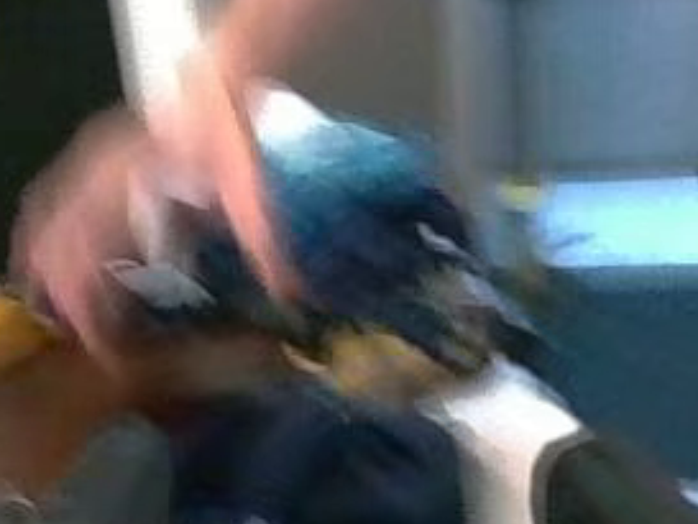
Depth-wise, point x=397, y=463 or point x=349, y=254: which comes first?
point x=397, y=463
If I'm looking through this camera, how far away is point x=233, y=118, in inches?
19.4
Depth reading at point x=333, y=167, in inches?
45.7
